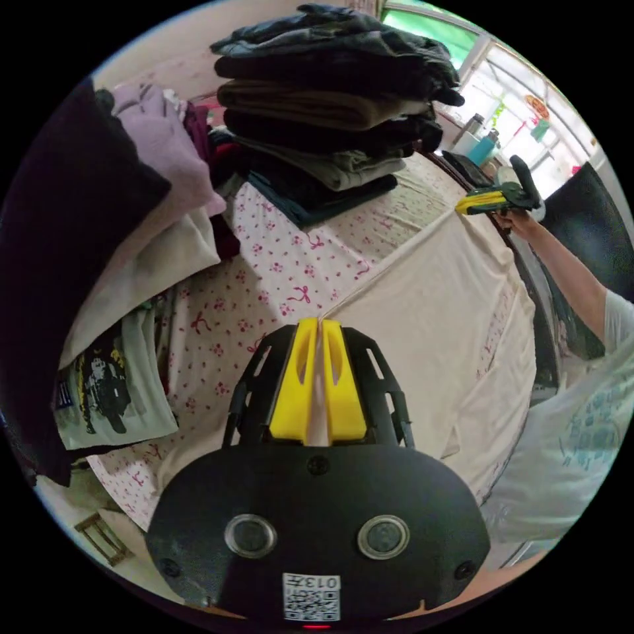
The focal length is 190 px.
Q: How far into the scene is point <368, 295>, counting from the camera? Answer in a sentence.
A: The distance between the lens and point <368, 295> is 22.0 cm.
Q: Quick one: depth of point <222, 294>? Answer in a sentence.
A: The depth of point <222, 294> is 19.5 cm.
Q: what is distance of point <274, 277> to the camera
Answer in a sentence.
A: The photo places point <274, 277> at a depth of 21.1 cm.
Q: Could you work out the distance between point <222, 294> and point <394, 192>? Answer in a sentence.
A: The vector from point <222, 294> to point <394, 192> has a length of 35.2 cm.
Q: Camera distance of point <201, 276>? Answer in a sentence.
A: In this image, the depth of point <201, 276> is roughly 19.5 cm.
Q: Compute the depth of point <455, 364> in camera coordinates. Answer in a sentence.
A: The camera sees point <455, 364> at a depth of 21.5 cm.
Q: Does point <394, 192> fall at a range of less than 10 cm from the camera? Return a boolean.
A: false
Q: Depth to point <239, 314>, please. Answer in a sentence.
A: Point <239, 314> has a depth from the camera of 19.4 cm.
